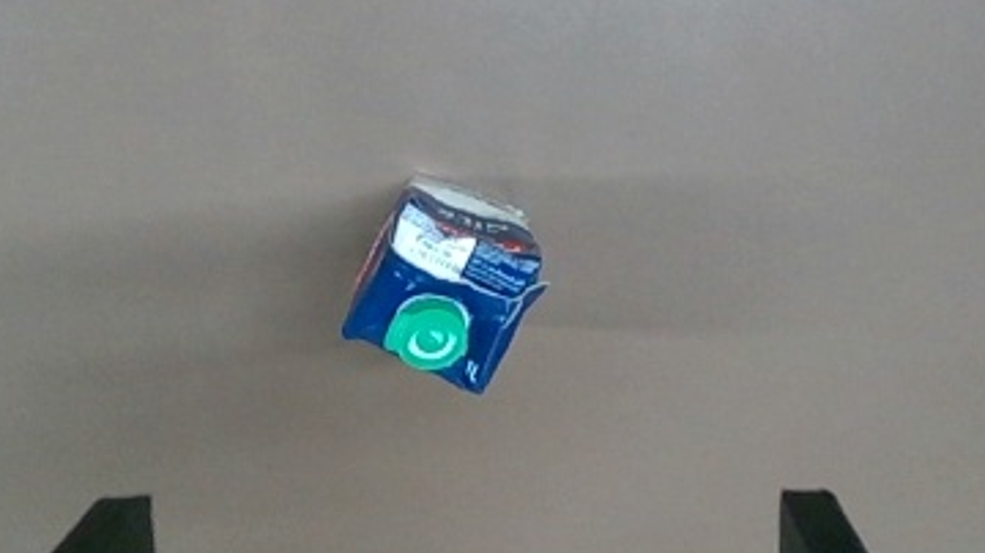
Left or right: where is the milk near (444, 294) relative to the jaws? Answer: left
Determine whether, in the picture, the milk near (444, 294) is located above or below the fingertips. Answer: Above.
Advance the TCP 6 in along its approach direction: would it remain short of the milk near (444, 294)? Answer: Yes.
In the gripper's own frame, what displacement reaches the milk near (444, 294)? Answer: 1.0 in to the left, 1.8 in down, 11.3 in forward.
